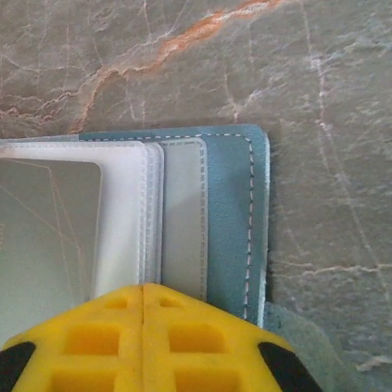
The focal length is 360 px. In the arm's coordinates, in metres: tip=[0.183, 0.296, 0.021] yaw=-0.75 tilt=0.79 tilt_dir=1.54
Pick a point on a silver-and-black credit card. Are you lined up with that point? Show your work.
Silver-and-black credit card: at (31, 235)
Going straight down, the gripper lands at: (162, 296)
Error right in the picture: about -0.038 m
Error up in the picture: about 0.017 m
Picture right, in the arm's axes = (cos(yaw), sin(yaw)) = (cos(-0.75), sin(-0.75)) = (0.732, -0.682)
Picture up, in the arm's axes = (-sin(yaw), cos(yaw)) = (0.682, 0.732)
Move = error right * picture right + error up * picture up = -0.038 * (0.732, -0.682) + 0.017 * (0.682, 0.732) = (-0.016, 0.038) m
Goal = tip + move = (0.183, 0.296) + (-0.016, 0.038) = (0.167, 0.334) m
Length of the move = sqrt((-0.016)^2 + 0.038^2) = 0.041 m
Lined up (within 0.02 m)? 0.041 >= 0.02, so no
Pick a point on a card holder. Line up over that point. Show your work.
Card holder: at (235, 216)
Going straight down, the gripper lands at: (162, 296)
Error right in the picture: about 0.023 m
Error up in the picture: about 0.023 m
Picture right, in the arm's axes = (cos(yaw), sin(yaw)) = (cos(-0.75), sin(-0.75)) = (0.732, -0.682)
Picture up, in the arm's axes = (-sin(yaw), cos(yaw)) = (0.682, 0.732)
Move = error right * picture right + error up * picture up = 0.023 * (0.732, -0.682) + 0.023 * (0.682, 0.732) = (0.033, 0.001) m
Goal = tip + move = (0.183, 0.296) + (0.033, 0.001) = (0.216, 0.297) m
Length of the move = sqrt(0.033^2 + 0.001^2) = 0.033 m
Lined up already (within 0.02 m)? 0.033 >= 0.02, so no
